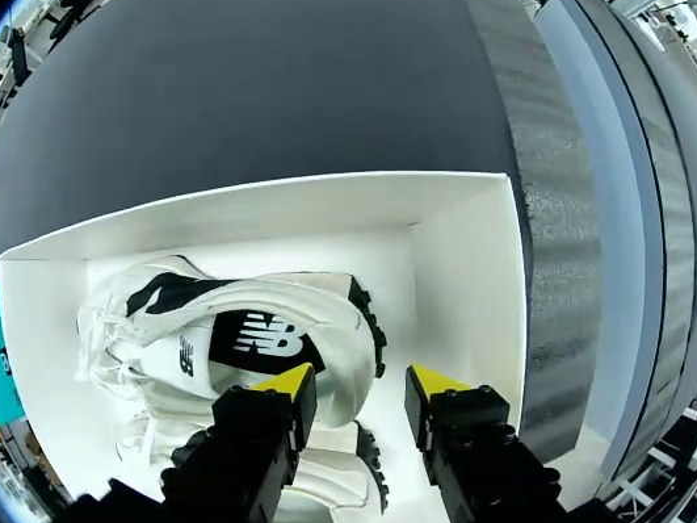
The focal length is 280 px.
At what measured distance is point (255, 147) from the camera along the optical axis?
0.735 ft

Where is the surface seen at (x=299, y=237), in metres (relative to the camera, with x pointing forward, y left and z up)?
(0.222, 0.039, 0.020)

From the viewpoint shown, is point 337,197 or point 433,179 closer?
point 433,179

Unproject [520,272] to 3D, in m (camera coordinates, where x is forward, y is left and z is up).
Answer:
(0.079, -0.057, -0.004)

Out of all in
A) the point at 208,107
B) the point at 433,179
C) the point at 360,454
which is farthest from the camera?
the point at 208,107

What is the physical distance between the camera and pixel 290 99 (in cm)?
22.4

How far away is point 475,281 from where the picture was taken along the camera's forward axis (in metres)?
0.112

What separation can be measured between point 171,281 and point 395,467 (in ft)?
0.862

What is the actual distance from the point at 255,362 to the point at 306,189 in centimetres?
14.2

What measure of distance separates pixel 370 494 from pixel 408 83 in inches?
13.98

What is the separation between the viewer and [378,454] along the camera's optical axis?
0.213m

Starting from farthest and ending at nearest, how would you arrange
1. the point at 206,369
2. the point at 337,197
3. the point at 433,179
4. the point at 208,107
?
the point at 208,107
the point at 206,369
the point at 337,197
the point at 433,179

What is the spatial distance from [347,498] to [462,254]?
178mm

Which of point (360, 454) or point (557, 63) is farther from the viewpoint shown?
point (557, 63)

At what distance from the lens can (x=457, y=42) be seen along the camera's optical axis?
22.5 centimetres

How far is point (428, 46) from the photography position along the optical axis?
225mm

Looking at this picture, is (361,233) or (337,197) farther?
(361,233)

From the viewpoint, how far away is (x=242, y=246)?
223mm

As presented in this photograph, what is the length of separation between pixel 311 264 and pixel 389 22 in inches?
11.12

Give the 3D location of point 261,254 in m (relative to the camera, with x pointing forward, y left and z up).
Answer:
(0.223, 0.072, 0.006)

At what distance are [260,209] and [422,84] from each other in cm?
21.5

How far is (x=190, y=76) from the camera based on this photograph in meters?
0.225

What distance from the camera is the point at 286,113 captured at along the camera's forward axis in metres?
0.224
